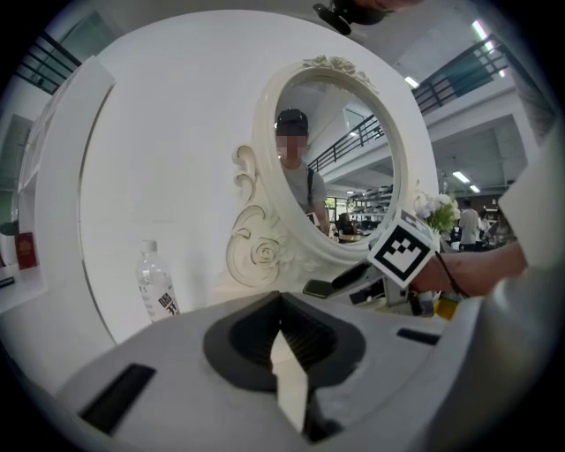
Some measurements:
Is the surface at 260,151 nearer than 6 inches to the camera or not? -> No
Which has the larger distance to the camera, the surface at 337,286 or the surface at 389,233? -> The surface at 337,286 is more distant.
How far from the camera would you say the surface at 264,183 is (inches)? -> I'd estimate 10.3 inches.
